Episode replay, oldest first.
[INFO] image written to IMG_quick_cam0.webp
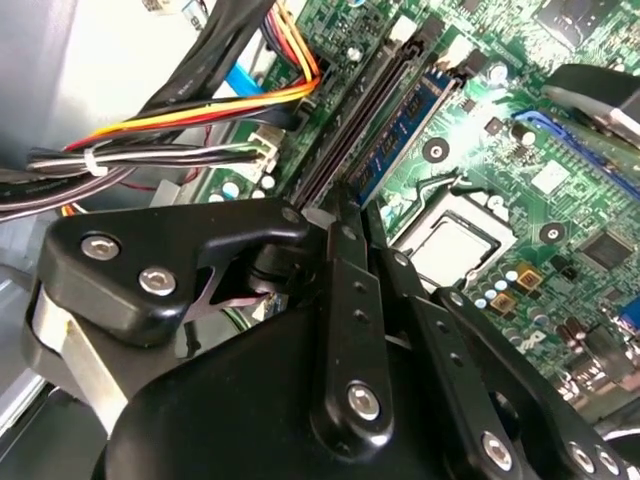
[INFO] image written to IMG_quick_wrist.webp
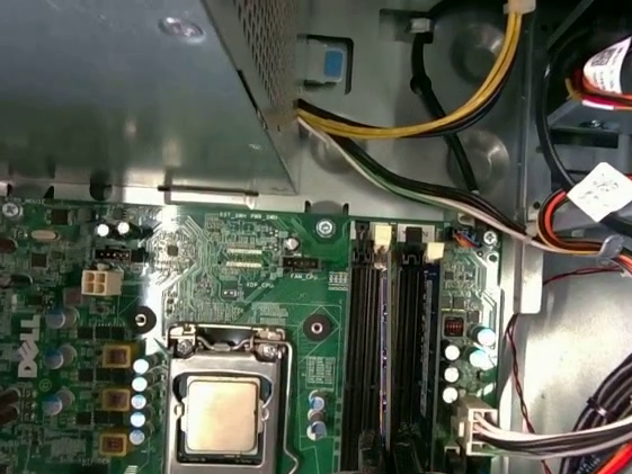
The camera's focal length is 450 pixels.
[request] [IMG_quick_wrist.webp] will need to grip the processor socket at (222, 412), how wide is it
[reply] 3cm
